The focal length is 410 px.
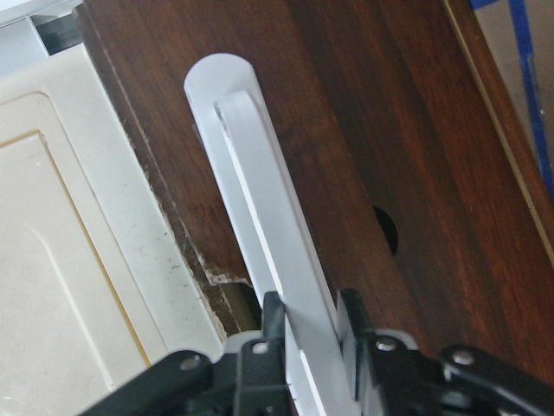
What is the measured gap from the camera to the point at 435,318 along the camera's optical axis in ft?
0.75

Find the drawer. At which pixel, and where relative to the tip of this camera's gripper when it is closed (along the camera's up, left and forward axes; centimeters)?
(389, 129), offset (8.2, -4.8, 6.8)

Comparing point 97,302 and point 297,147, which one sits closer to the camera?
point 297,147

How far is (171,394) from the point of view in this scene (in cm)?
9.3

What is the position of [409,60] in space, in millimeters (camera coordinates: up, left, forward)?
(82, -71, 228)

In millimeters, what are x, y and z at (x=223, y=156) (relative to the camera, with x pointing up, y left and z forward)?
(19, 23, 155)

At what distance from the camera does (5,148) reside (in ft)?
0.68

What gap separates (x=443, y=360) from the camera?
103mm

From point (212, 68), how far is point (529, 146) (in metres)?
0.19

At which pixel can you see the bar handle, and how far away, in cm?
(260, 217), 14.3 cm

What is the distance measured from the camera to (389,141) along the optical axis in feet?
0.74

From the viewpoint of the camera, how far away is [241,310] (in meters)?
0.21

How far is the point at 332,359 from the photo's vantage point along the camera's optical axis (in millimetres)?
145

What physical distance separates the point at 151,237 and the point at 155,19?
10.7 centimetres

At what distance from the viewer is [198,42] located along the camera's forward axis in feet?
0.57

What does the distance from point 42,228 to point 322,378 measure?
163 millimetres

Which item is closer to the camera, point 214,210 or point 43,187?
point 214,210

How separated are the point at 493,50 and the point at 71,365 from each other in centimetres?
29.0

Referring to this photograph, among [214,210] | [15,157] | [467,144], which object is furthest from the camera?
[467,144]
